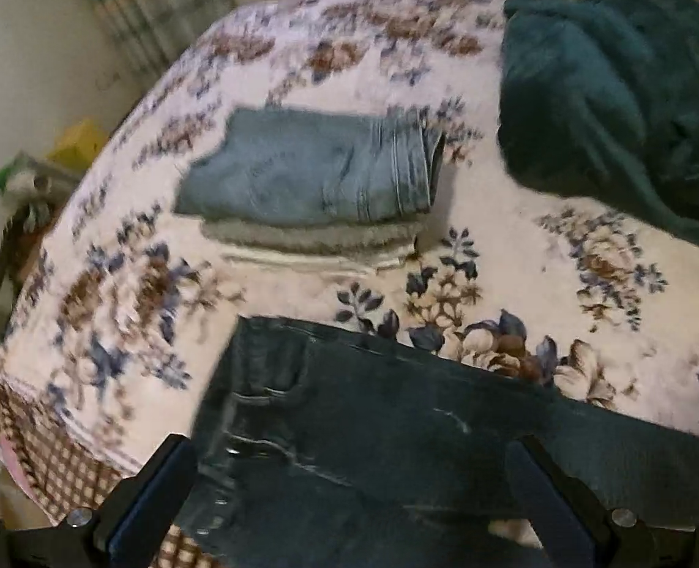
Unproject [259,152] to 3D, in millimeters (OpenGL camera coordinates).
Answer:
(-118, 175, -464)

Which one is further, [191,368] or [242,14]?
[242,14]

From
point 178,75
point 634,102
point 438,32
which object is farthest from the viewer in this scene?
point 178,75

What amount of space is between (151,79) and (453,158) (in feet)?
6.510

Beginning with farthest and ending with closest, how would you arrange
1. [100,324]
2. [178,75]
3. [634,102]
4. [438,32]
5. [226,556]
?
[178,75] → [438,32] → [100,324] → [634,102] → [226,556]

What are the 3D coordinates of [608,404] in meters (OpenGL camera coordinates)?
(0.342, -0.149, -0.388)

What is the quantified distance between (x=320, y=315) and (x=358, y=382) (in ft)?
0.369

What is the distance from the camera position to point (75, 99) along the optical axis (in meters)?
1.397

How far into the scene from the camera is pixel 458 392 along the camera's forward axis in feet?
1.386

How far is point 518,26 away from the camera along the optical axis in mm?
582

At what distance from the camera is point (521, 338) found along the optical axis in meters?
0.452

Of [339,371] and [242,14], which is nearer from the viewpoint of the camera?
[339,371]

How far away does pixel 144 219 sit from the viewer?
65.5cm

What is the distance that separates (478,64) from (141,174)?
31.73 inches

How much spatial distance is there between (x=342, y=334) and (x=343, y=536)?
246 mm

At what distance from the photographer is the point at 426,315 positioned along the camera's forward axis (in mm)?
487

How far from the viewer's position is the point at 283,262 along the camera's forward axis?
0.525 meters

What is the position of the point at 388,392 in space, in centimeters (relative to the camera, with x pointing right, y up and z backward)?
(4.7, -12.8, -43.0)

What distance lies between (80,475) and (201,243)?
442 mm

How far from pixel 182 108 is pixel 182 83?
196 millimetres

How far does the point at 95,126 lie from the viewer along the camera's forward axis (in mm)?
1332

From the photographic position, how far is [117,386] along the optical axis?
49.0 cm

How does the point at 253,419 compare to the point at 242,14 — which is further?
the point at 242,14
